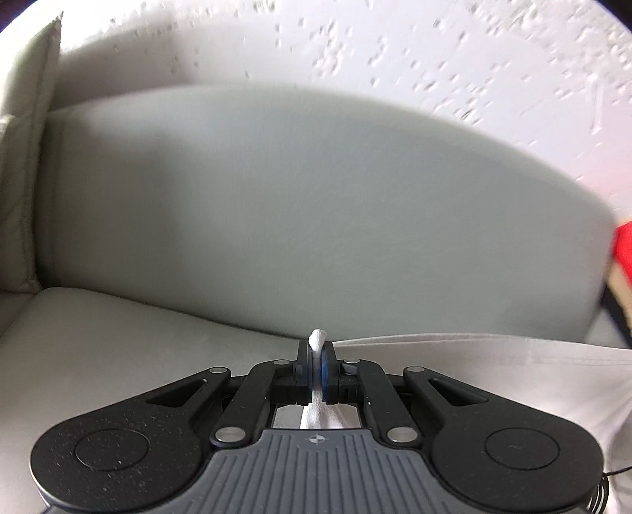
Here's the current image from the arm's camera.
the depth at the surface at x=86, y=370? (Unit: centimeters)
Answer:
24.8
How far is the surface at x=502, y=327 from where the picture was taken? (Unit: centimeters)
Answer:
37.9
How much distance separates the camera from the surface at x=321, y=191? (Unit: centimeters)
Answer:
34.6
